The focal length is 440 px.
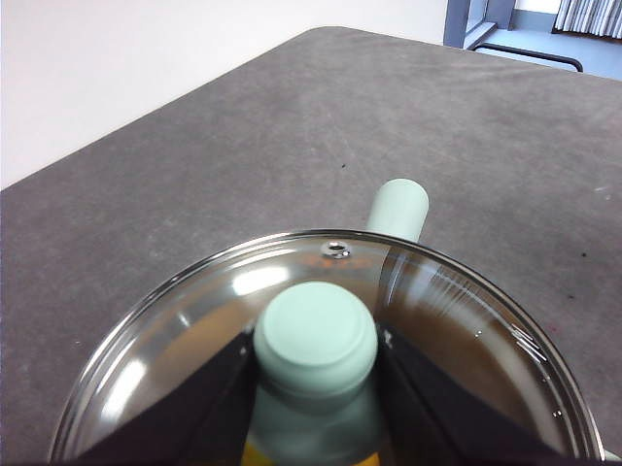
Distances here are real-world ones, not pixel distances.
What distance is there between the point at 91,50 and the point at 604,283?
1.856 ft

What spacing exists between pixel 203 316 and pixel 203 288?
0.011 metres

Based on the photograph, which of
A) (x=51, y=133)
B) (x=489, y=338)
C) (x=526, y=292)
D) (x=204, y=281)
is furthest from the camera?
(x=51, y=133)

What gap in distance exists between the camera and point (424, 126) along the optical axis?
1.777ft

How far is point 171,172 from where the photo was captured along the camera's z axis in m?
0.491

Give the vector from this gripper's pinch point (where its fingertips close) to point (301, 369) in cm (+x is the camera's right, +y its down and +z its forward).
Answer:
(-0.5, 0.2, -2.0)

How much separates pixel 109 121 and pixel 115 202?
6.28 inches

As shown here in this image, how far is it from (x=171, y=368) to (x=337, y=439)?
8.0 cm

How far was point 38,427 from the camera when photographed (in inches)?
11.13

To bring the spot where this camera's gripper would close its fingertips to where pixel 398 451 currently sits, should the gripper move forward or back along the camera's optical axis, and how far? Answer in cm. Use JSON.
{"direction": "back", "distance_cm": 2.2}

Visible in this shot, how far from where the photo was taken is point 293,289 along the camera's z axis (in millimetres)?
120

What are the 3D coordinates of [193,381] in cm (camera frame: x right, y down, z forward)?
(-2.5, 3.0, 9.0)

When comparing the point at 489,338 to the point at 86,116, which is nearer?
the point at 489,338

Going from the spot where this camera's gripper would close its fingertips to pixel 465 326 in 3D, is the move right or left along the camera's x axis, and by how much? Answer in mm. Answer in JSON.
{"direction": "right", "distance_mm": 55}

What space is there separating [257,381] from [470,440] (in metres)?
0.057

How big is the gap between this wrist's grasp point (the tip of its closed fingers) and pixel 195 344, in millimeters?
71

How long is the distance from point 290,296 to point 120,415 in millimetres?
80

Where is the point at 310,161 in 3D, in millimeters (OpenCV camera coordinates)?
(-9, -81, 495)

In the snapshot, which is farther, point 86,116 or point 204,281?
point 86,116

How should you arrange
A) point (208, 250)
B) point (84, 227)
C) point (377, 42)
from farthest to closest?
point (377, 42)
point (84, 227)
point (208, 250)

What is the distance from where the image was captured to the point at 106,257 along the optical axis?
1.294 feet

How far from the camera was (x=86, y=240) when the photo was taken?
0.414 m

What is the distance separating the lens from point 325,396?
105 mm

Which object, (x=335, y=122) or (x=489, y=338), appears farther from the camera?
(x=335, y=122)

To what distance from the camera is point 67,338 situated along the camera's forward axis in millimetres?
332

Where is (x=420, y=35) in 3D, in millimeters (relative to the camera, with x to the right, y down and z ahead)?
(285, -555, 1239)

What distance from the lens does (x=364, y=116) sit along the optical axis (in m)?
0.567
